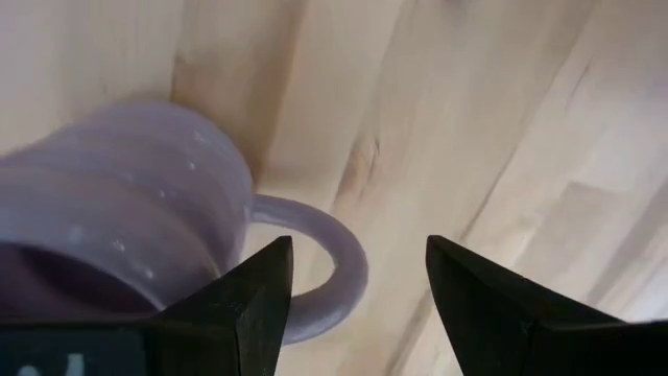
**Splitting the photo into two halves along a vertical line through the gripper, is the ribbed lavender mug at 130,205 missing from the left or right part?**
Right.

**Which way, left or right in the camera's view, would the handle at 316,224 move if kicked on the side turned away from the ribbed lavender mug at 130,205?**
Left.

